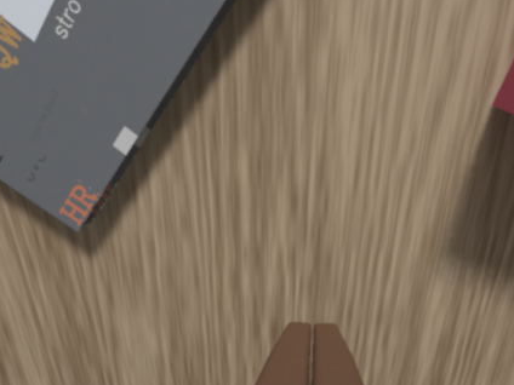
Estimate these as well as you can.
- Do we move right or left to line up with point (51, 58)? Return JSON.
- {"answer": "left"}
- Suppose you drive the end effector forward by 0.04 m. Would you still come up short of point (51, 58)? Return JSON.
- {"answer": false}
